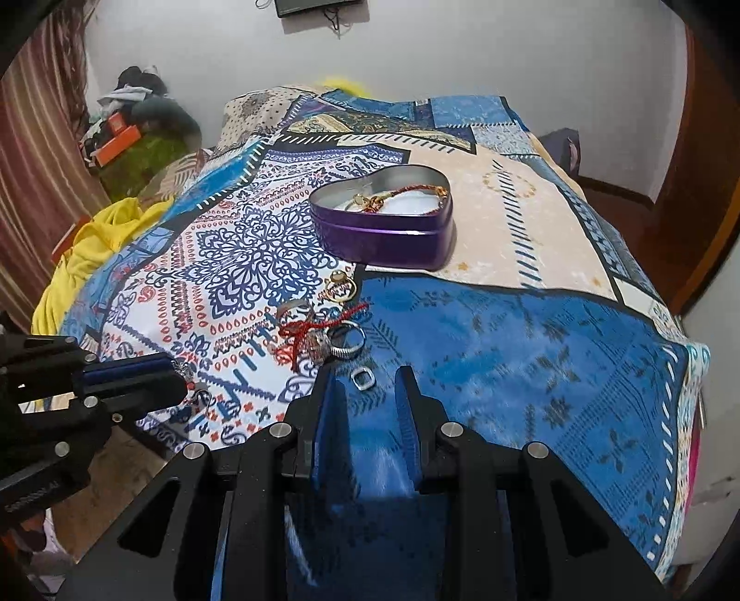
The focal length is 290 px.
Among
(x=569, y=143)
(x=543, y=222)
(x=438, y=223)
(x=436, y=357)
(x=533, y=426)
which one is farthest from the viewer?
(x=569, y=143)

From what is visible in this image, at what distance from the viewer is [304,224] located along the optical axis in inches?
8.87

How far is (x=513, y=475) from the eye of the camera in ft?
0.198

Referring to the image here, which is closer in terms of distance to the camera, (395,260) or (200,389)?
(200,389)

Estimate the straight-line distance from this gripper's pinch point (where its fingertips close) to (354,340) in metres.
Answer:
0.022

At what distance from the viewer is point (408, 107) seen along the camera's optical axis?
2.125 ft

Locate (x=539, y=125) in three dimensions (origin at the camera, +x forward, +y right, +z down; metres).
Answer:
(1.033, 0.922, -0.933)

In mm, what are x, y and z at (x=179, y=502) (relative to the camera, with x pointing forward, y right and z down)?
(45, -43, 47)

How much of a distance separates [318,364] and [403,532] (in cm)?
8.5

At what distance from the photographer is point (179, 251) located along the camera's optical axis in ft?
0.648

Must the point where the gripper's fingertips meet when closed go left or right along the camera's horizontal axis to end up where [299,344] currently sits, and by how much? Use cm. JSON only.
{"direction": "left", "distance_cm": 3.2}

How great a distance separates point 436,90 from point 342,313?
1.414 m

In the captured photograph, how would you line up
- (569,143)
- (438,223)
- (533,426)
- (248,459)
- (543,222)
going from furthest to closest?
(569,143) → (543,222) → (438,223) → (533,426) → (248,459)

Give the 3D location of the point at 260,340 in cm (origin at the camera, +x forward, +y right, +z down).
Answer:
(14.8, -5.5, 1.9)

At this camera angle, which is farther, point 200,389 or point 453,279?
point 453,279

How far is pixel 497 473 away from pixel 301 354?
10.5 cm

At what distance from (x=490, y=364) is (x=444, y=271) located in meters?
0.068

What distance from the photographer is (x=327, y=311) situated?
0.515 ft

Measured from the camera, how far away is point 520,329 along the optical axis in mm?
115

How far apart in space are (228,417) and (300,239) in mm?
137

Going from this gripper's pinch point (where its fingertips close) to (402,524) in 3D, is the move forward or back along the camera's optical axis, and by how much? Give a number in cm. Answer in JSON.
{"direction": "back", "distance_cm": 5.0}

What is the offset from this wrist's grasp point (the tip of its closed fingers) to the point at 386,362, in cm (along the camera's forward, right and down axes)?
(-0.1, 1.1, -1.1)

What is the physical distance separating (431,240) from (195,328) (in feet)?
0.467

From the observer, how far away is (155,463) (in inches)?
3.66

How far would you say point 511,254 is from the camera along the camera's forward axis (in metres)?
0.162

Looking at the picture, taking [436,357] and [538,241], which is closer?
[436,357]

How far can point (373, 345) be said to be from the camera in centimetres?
13.6
